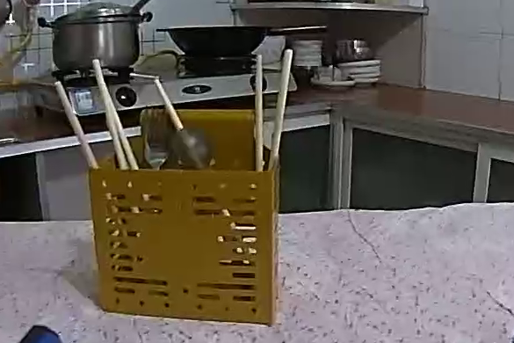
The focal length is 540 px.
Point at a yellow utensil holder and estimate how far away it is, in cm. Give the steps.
Position in the image: (187, 242)
Edges: (92, 214), (277, 217)
Span in the image = sqrt((277 - 92)**2 + (217 - 214)**2) = 185 px
Real span ~ 15.5 cm
Distance from the camera = focal length * real span / span in the image = 540 * 15.5 / 185 = 45.2 cm
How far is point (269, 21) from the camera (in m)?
2.15
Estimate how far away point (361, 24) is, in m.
2.21
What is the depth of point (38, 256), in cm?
54.3
